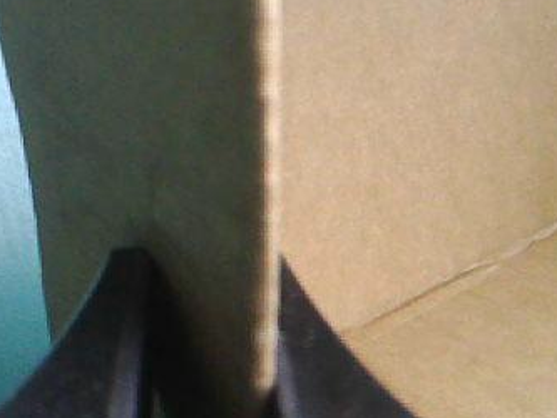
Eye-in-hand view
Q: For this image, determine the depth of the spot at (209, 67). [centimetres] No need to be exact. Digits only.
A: 9
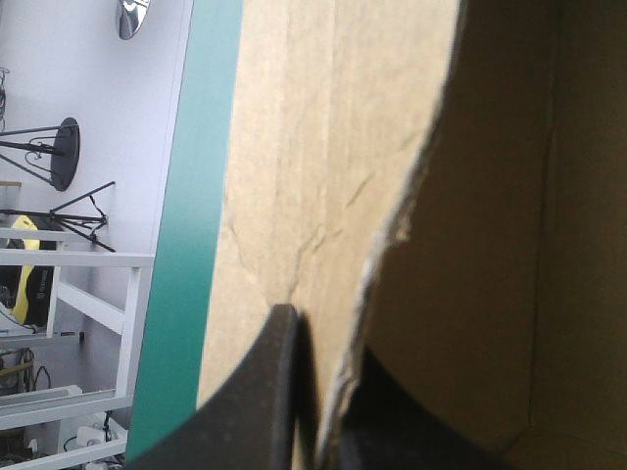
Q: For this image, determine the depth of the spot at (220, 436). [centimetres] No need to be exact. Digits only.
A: 7
